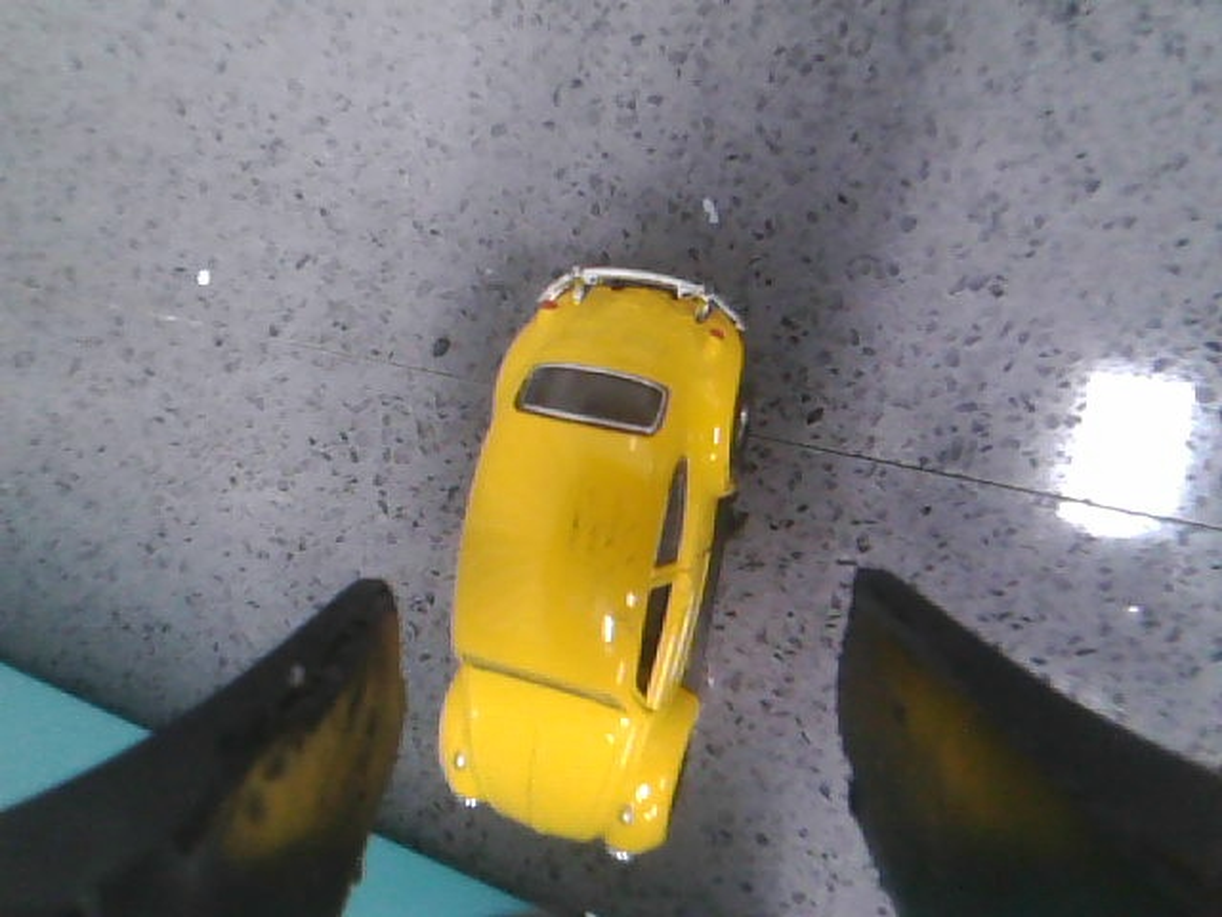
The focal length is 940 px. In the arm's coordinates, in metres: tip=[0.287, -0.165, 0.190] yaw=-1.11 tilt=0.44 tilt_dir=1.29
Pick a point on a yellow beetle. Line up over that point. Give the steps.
Yellow beetle: pixel (604, 476)
Going straight down, the gripper lands at: (697, 597)
Error right in the image ~ -0.013 m
Error up in the image ~ 0.022 m
Image right, in the arm's axes = (cos(yaw), sin(yaw)) = (cos(-1.11), sin(-1.11)) = (0.445, -0.896)
Image up, in the arm's axes = (-sin(yaw), cos(yaw)) = (0.896, 0.445)
Move = error right * image right + error up * image up = -0.013 * (0.445, -0.896) + 0.022 * (0.896, 0.445) = (0.014, 0.021) m
Goal = tip + move = (0.287, -0.165) + (0.014, 0.021) = (0.301, -0.144) m
Length of the move = sqrt(0.014**2 + 0.021**2) = 0.025 m
Lined up already (within 0.02 m)? 0.025 >= 0.02, so no
